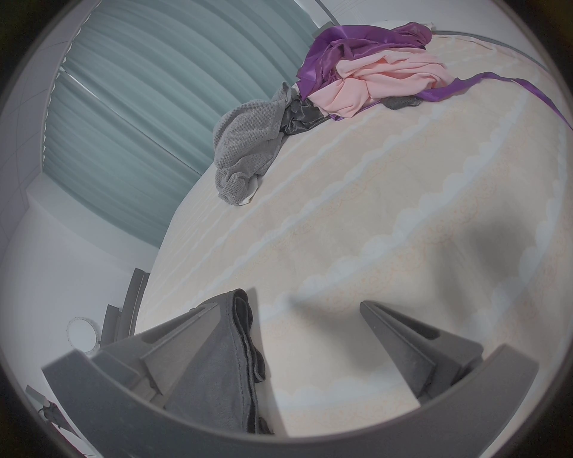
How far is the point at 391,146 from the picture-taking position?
4.94 inches

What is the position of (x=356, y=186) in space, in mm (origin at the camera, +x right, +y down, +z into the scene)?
(66, -40, 134)

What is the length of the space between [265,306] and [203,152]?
1593 millimetres

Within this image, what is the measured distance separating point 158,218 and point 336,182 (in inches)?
91.78

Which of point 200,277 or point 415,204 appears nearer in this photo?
point 415,204

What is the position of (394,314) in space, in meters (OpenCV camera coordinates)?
(0.054, 0.043, 0.061)

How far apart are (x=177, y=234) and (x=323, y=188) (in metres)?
0.709

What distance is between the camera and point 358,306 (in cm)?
8.8

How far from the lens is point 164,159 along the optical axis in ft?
3.986

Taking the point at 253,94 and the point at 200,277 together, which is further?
the point at 253,94

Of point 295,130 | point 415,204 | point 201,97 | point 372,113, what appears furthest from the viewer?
point 201,97

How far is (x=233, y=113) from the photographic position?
258 mm

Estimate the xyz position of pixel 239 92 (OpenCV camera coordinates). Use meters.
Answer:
(-0.378, -1.109, 0.969)

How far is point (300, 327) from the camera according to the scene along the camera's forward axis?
10.6cm

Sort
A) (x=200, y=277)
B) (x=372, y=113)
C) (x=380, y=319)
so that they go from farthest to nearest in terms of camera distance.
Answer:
(x=200, y=277) > (x=372, y=113) > (x=380, y=319)

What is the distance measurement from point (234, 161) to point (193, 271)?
23.5 cm

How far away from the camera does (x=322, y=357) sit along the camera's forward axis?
0.277 feet

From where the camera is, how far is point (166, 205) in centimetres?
158.6

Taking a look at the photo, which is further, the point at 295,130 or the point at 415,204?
the point at 295,130

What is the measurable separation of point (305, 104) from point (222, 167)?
0.664 ft

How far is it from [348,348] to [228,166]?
0.286 metres

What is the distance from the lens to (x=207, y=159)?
4.396 feet

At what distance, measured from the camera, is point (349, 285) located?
100mm
